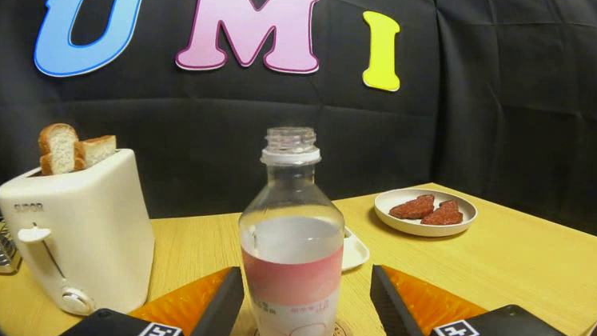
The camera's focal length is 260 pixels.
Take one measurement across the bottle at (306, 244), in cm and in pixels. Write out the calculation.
True size: about 5.5 cm
Edges: (240, 244), (343, 244)
Size in the image = 343 - 240 = 103 px
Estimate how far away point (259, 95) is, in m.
0.58
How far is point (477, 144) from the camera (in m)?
0.91
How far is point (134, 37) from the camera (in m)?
0.40
